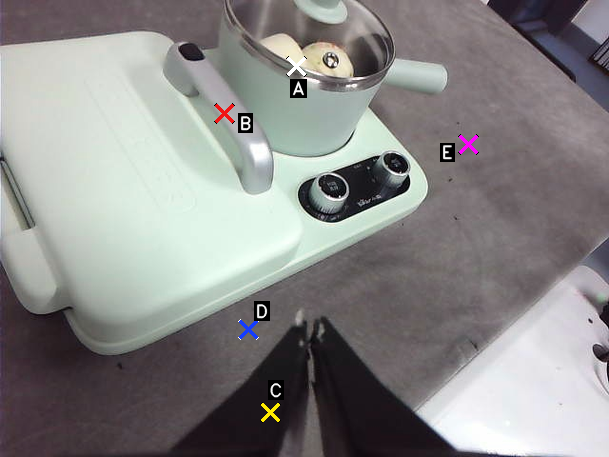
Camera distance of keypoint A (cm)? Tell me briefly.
33.4 centimeters, roughly.
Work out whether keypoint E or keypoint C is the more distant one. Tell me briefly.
That would be keypoint E.
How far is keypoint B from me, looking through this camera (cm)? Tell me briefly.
Depth: 31.8 centimeters.
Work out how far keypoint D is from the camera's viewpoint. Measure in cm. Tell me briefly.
Roughly 36.2 centimeters from the viewpoint.
